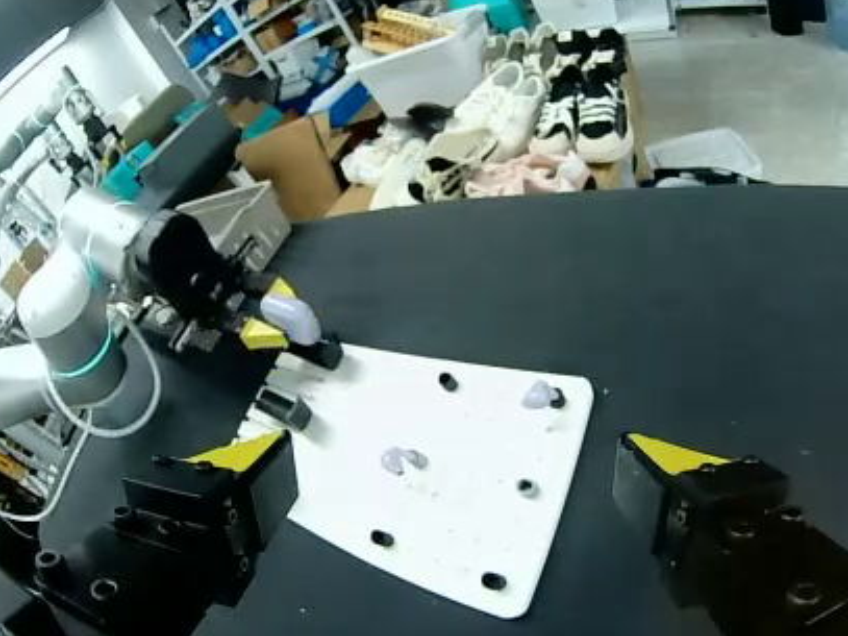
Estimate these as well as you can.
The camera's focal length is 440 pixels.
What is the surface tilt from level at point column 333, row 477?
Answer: Around 0 deg.
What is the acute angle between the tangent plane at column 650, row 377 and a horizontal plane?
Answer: Around 0 deg.
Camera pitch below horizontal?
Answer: Around 44 deg.
